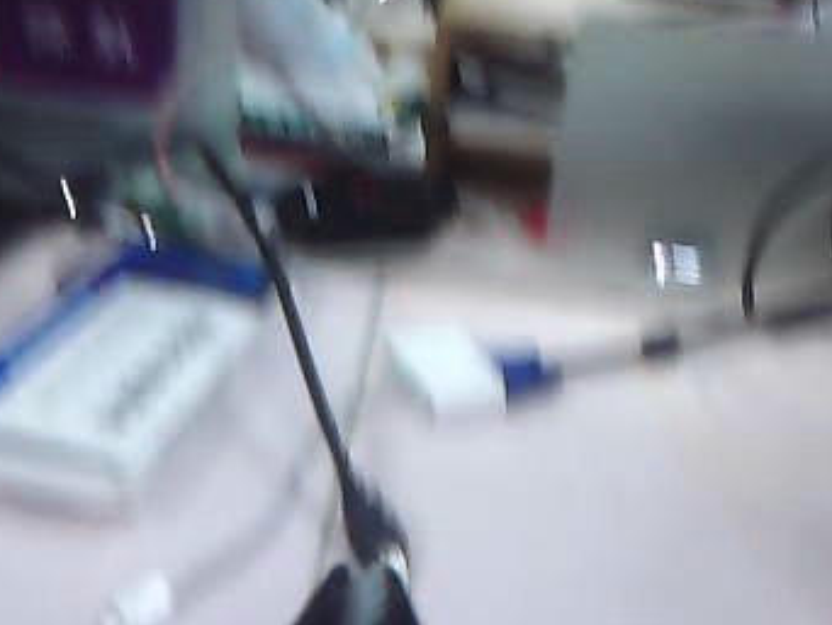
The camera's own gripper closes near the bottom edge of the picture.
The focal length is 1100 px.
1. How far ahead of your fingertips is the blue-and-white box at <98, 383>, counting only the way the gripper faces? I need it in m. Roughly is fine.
0.31 m.
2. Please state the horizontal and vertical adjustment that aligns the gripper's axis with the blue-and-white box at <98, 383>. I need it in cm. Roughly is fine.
16 cm left and 24 cm down.
